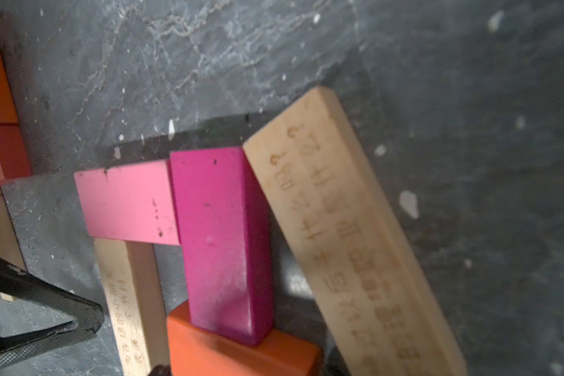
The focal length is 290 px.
Prompt: Before I go further, how long is the magenta block near (223,210)?
Response: 0.060 m

Prompt: What's the minimum gripper opening that fits around the magenta block near (223,210)?
Response: 0.031 m

Prompt: Checking: how far is the light pink block near (126,199) from my camera right now?
Response: 0.112 m

